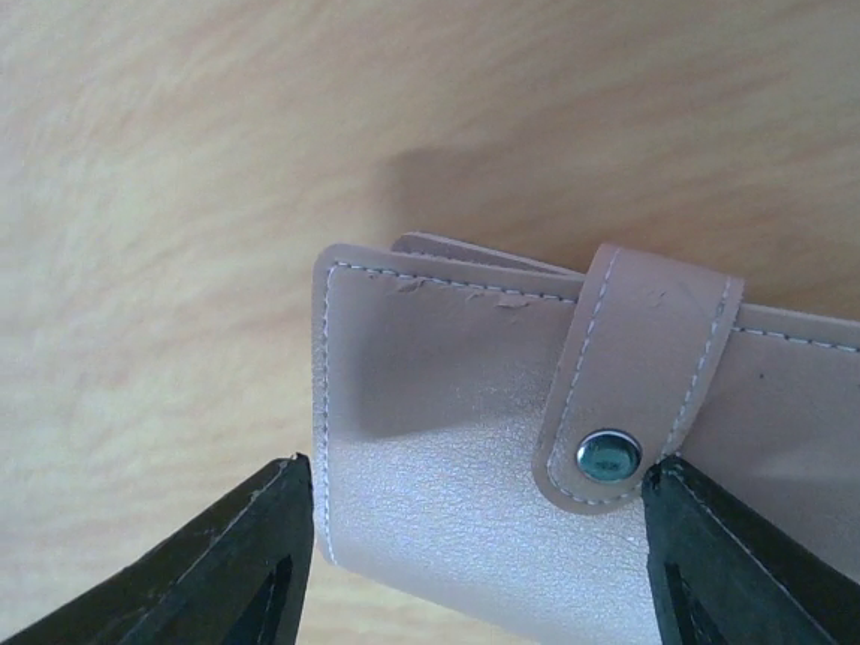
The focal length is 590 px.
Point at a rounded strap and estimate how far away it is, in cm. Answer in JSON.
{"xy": [643, 332], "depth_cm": 8.9}
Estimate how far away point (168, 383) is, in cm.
15.3
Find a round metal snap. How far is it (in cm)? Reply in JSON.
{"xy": [609, 454], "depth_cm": 9.2}
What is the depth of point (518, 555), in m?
0.105
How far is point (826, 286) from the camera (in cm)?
9.3
